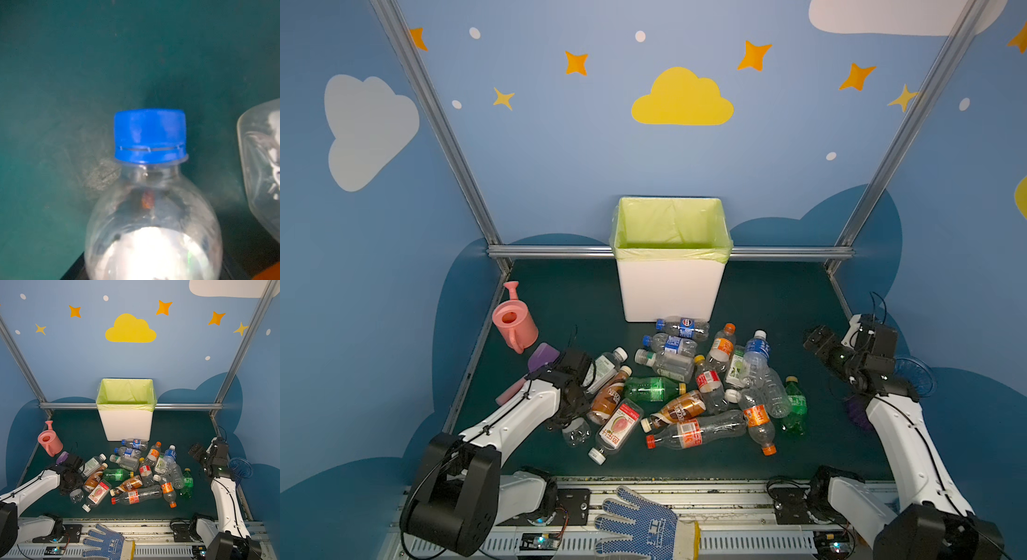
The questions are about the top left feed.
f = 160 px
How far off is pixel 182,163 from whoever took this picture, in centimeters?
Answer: Measured from the camera, pixel 182,163 is 9.6 centimeters away.
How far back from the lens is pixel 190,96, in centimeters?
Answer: The range from the camera to pixel 190,96 is 9.0 centimeters.
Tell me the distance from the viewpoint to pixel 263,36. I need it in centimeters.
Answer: The range from the camera to pixel 263,36 is 8.2 centimeters.
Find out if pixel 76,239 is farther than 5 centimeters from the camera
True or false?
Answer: true
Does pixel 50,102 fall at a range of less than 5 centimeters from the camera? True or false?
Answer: false
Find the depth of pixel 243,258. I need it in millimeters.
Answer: From the lens, pixel 243,258 is about 100 millimeters away.
